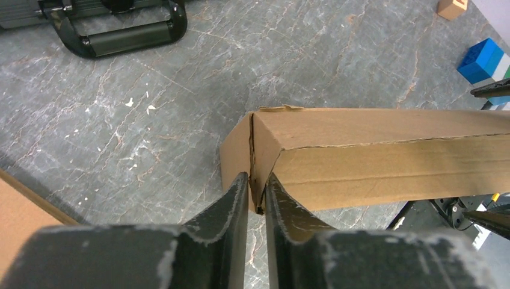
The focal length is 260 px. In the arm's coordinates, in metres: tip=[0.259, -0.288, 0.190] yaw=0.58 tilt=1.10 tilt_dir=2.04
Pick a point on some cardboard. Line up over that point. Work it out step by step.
Cardboard: at (29, 214)
Going straight down, the gripper lands at: (225, 189)
Offset right in the picture ≈ -0.190 m
Offset up in the picture ≈ -0.025 m
Picture right, in the arm's axes = (cos(yaw), sin(yaw)) = (cos(0.58), sin(0.58)) = (0.836, 0.548)
Picture up, in the arm's axes = (-sin(yaw), cos(yaw)) = (-0.548, 0.836)
Move = offset right · picture right + offset up · picture up = -0.190 · (0.836, 0.548) + (-0.025) · (-0.548, 0.836) = (-0.145, -0.125) m
Target = tip + move = (0.259, -0.288) + (-0.145, -0.125) = (0.114, -0.413) m
Distance to move = √((-0.145)² + (-0.125)²) = 0.191 m
Lined up already (within 0.02 m)? 0.191 ≥ 0.02, so no
